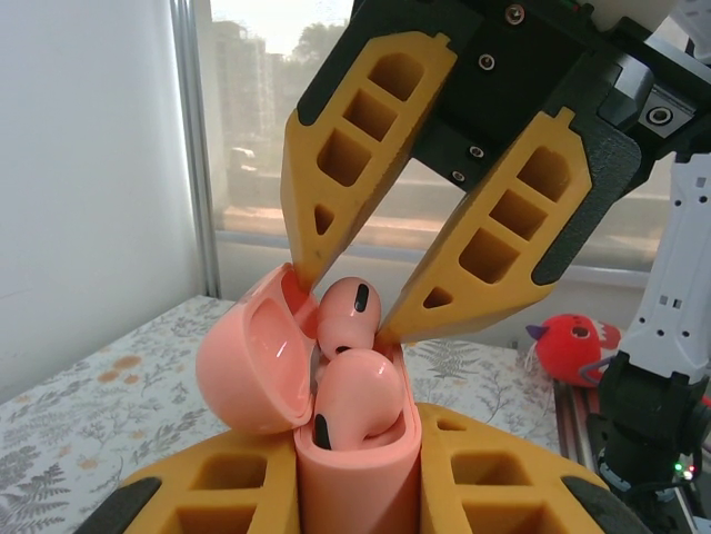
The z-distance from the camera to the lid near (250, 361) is 2.5 in.
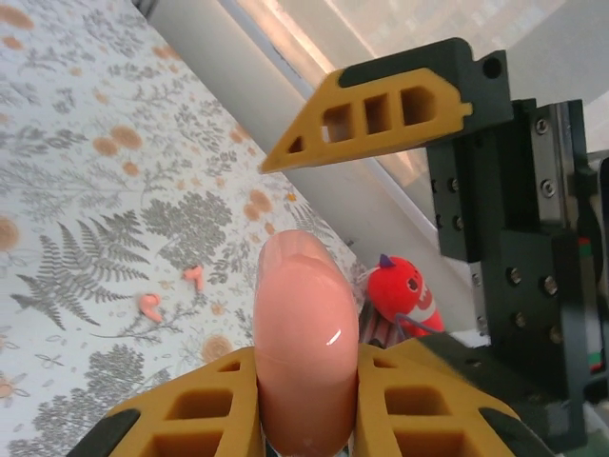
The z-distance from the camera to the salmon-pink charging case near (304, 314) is 2.7 in.
